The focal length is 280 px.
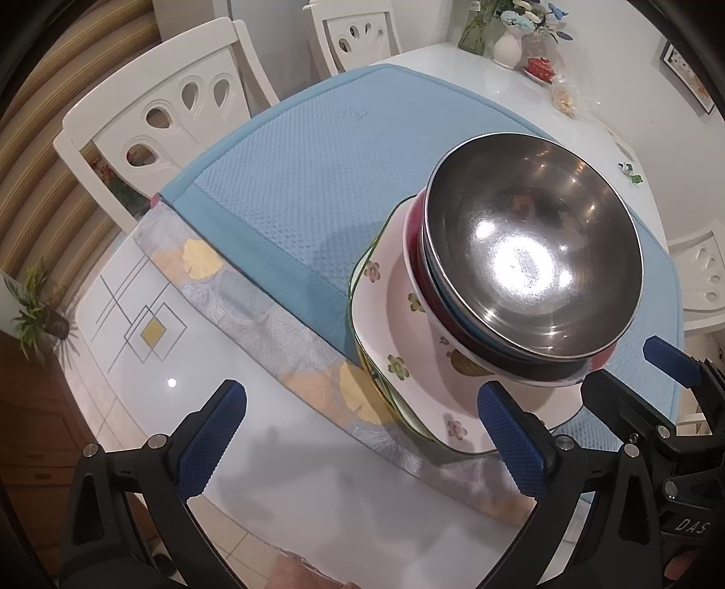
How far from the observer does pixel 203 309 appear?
208mm

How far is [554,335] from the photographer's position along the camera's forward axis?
0.105m

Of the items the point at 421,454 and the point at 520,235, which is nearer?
the point at 520,235

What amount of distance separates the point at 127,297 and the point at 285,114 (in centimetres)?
29.5

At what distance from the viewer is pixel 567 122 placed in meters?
0.409

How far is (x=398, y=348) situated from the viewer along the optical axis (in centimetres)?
16.6

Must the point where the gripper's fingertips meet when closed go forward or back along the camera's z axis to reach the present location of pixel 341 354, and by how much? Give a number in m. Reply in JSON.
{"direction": "forward", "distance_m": 0.065}

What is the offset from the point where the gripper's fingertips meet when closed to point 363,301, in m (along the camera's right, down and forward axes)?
(0.002, -0.035, 0.033)

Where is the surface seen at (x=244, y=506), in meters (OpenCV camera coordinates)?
(-0.089, 0.155, 0.157)

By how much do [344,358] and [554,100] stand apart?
802 millimetres

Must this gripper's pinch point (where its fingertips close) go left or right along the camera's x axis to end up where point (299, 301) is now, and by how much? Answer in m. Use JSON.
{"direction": "left", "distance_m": 0.046}

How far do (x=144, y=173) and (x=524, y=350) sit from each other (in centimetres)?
45.5

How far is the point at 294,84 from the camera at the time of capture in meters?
0.428

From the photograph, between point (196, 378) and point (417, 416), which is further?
point (196, 378)

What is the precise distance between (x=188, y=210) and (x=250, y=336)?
156 millimetres

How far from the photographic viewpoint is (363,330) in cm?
15.6

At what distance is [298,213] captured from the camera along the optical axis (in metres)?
0.237

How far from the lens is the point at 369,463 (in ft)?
0.568

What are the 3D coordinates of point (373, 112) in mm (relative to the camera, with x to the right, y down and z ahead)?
(17, -252, 307)

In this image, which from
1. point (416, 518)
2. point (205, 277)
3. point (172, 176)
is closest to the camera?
point (416, 518)

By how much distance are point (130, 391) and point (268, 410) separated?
0.144 metres

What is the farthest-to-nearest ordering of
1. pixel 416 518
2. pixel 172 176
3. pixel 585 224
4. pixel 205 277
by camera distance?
pixel 172 176
pixel 205 277
pixel 416 518
pixel 585 224

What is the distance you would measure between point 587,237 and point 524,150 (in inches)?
2.23

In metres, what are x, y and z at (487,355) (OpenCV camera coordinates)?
(0.054, 0.022, 0.109)

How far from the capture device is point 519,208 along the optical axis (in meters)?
0.124

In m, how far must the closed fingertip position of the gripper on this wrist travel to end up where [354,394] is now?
0.064

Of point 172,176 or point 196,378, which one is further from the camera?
point 172,176
